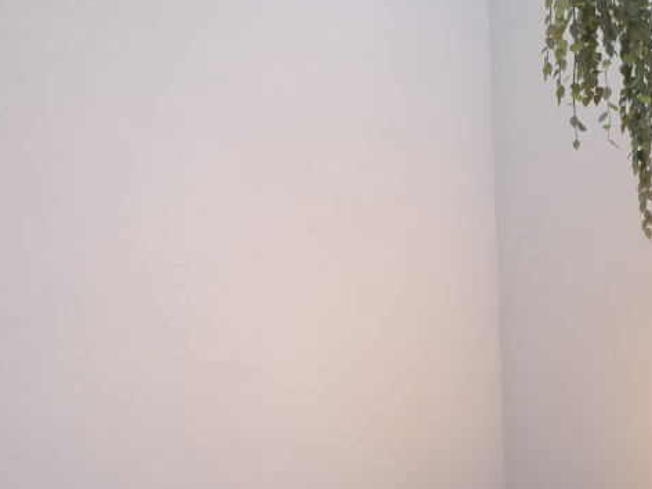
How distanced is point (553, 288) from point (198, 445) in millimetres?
1375

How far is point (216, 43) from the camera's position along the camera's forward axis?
4.09 m

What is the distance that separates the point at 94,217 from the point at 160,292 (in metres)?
0.26

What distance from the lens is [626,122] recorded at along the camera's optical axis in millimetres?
2344

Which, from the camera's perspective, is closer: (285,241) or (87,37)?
(87,37)

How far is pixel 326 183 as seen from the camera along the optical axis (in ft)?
13.9

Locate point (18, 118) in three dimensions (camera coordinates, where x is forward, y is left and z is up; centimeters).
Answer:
(369, 75, 31)

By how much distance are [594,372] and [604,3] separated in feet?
7.22

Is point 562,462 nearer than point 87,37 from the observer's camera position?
No

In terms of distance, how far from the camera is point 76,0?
3846 mm

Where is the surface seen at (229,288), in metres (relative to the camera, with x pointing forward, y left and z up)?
(3.97, 0.28, -0.14)

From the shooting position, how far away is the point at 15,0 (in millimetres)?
3747

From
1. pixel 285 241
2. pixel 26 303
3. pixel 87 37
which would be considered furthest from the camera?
pixel 285 241

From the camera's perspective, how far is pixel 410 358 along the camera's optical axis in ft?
14.3

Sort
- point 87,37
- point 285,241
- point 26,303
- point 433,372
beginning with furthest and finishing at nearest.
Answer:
point 433,372
point 285,241
point 87,37
point 26,303

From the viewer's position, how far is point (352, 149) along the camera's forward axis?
4335 millimetres

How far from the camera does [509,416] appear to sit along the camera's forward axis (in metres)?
4.54

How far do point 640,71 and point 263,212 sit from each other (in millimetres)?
1898

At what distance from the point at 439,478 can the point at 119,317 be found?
1.25 metres

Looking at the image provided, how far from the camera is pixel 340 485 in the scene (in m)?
4.08

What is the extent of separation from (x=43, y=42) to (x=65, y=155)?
0.98 ft

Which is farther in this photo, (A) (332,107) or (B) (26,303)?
(A) (332,107)

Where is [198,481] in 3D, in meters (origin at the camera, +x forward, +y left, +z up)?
(3.80, 0.37, -0.71)
